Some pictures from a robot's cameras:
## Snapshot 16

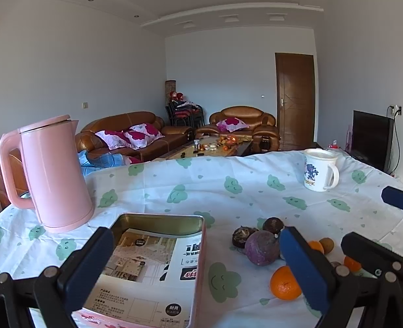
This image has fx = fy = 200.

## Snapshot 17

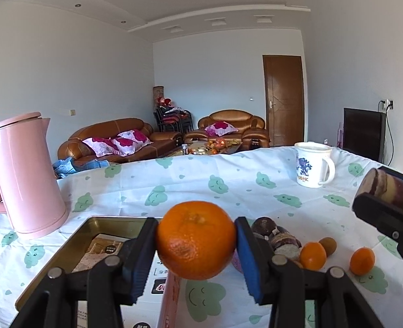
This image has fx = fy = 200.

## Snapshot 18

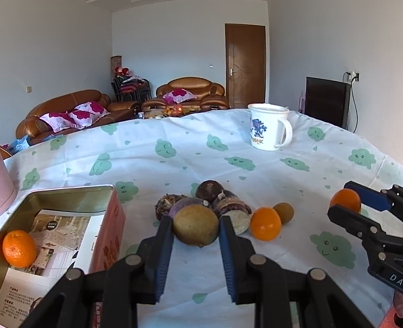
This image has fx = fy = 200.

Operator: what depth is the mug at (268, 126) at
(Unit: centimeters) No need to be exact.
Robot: 42 cm
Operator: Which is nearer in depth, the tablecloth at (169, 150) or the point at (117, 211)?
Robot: the point at (117, 211)
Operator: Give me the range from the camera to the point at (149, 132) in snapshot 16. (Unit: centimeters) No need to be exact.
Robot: 307 cm
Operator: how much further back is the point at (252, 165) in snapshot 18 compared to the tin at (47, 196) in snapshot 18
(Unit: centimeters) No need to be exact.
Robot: 15 cm
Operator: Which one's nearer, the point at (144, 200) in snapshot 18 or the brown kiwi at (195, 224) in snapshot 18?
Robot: the brown kiwi at (195, 224) in snapshot 18
